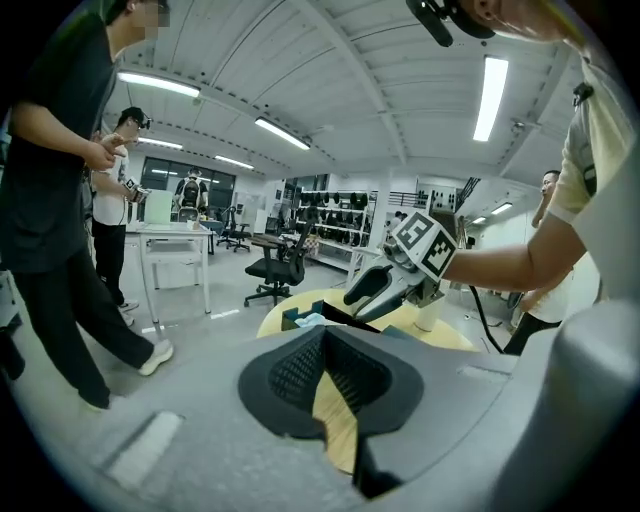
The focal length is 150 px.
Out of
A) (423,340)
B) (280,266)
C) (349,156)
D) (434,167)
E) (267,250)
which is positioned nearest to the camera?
(423,340)

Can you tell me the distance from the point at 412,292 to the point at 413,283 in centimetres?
3.2

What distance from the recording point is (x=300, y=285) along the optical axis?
240.0 centimetres

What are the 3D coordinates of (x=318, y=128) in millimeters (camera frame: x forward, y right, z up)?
(2191, -50, 2140)

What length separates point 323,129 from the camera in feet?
7.097

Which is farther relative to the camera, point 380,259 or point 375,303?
point 380,259

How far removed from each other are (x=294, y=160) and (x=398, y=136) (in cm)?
314.6

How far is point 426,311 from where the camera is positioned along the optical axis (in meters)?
0.385

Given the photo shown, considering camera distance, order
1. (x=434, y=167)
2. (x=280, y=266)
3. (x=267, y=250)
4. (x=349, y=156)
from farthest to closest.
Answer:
(x=349, y=156) → (x=434, y=167) → (x=280, y=266) → (x=267, y=250)

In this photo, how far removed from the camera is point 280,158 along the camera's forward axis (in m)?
4.182

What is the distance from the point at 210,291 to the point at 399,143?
3.795m

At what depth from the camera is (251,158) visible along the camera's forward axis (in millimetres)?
4163

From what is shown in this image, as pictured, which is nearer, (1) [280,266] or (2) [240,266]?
(1) [280,266]

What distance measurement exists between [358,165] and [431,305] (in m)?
4.131

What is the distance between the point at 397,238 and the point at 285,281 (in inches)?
53.83

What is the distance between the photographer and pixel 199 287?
1579 millimetres

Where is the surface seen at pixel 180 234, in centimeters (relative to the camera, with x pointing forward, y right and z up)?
(90.0, -106.9, 13.3)

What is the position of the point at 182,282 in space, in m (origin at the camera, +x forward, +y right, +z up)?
(1.458, -1.708, -0.377)

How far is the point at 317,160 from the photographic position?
404.7cm

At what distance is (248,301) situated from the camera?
1512mm

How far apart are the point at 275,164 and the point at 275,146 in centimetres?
128.3

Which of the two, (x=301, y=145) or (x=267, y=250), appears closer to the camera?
(x=267, y=250)

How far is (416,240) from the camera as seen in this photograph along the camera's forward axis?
19.0 cm
